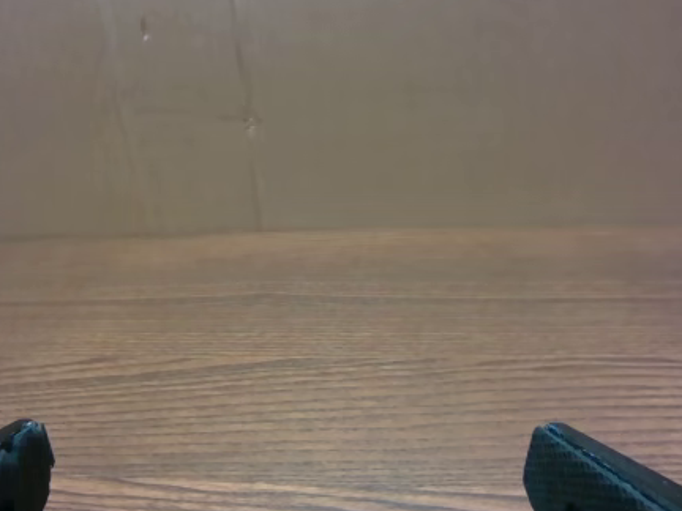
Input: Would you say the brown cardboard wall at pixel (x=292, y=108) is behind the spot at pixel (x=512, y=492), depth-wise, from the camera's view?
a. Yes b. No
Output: a
